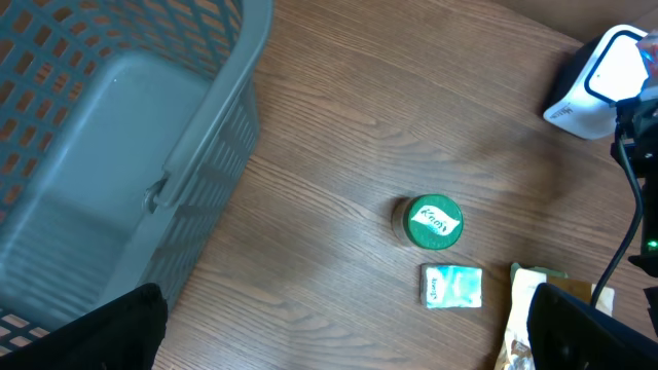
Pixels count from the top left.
Is the width of the small teal packet shorter than 99 millimetres? Answer in JSON.
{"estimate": true}
Seen from the wrist camera, is moving the grey basket at pixel (129, 119) toward the small teal packet a move to the right or to the left? Answer in JSON.
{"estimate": "right"}
In the wrist camera image, which vertical direction is the small teal packet from the grey basket at pixel (129, 119)? Reply with down or up. Answer in JSON.
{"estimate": "down"}
